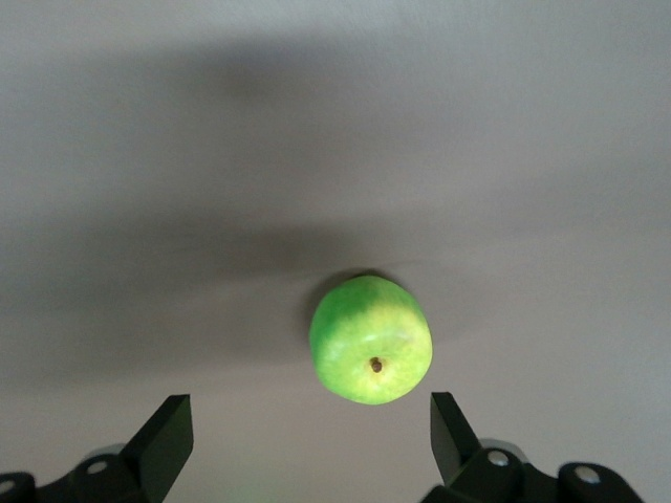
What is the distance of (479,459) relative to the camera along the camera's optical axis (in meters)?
0.10

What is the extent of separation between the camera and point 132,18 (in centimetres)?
21.3

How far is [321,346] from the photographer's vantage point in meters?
0.26

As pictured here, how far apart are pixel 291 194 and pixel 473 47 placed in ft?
0.45

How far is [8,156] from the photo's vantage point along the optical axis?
0.24 meters

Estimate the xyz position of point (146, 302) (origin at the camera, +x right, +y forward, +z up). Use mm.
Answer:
(-141, 296, -36)

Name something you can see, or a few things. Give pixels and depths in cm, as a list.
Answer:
- green apple (369, 339): 24.5 cm

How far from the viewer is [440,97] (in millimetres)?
243

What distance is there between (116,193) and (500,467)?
10.12 inches

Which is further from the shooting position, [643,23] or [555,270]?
[555,270]

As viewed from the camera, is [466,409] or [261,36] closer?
[261,36]

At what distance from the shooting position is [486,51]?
0.23 m

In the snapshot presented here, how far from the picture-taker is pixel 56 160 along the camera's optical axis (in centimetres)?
24.5

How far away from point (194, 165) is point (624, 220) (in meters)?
0.30

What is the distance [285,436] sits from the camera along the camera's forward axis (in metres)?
0.37

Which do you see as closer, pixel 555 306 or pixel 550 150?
pixel 550 150

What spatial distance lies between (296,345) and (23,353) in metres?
0.21

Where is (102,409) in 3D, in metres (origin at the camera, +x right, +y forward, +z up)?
(-0.201, 0.342, -0.133)
